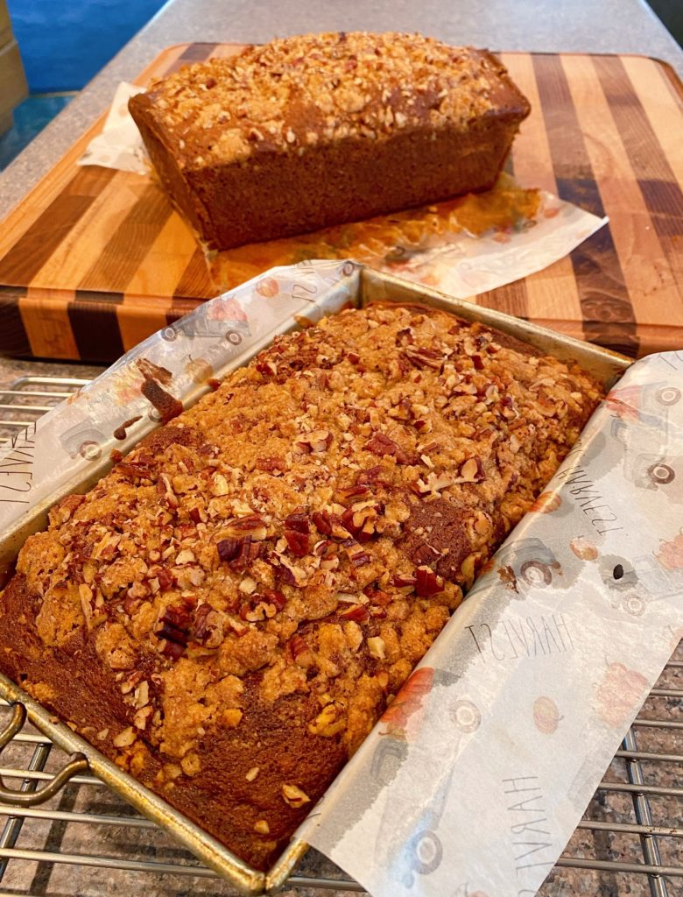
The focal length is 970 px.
Weighing the golden brown loaf of bread near (326, 131) against pixel (193, 694) for camera distance, the nearer is pixel (193, 694).
The estimated depth of pixel (653, 126) from the camera is 60.4 centimeters.
Pixel (222, 403) appears at a camera distance of 38.8 centimeters.
Going straight from pixel (222, 403) to the golden brown loaf of bread near (326, 131) covers 18.3 centimeters.
The distance between the lens and pixel (556, 628) is 33.2 centimeters.
Measured point to point, pixel (193, 694) and pixel (653, 126) are 46.9 centimeters apart.
